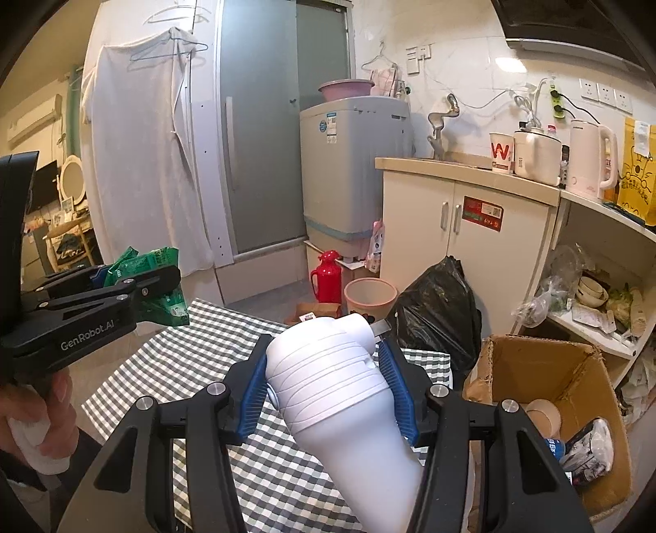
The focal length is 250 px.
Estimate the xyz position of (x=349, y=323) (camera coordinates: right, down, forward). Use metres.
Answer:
(0.009, 0.019, 0.099)

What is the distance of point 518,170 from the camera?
56.0 centimetres

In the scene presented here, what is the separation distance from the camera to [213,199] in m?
1.188

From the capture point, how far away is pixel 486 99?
76.6 centimetres

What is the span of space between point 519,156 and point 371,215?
720mm

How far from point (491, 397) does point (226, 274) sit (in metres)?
1.427

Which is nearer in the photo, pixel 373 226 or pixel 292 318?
pixel 292 318

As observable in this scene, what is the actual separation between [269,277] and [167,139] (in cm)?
101.5

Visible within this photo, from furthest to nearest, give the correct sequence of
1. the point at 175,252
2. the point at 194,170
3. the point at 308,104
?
the point at 308,104 > the point at 194,170 > the point at 175,252

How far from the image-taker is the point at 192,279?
49.45 inches

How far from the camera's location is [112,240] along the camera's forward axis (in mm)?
893

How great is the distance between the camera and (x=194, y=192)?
3.594 ft

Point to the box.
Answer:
[545,369]

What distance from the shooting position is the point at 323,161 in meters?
1.129

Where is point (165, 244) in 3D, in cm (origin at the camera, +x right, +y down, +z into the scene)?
(-81.3, -15.7, 107.2)

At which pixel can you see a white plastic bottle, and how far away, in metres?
[340, 393], 0.074 metres

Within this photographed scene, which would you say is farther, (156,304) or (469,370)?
(469,370)

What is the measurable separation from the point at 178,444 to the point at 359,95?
4.913ft

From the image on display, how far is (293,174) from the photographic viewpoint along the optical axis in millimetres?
1379
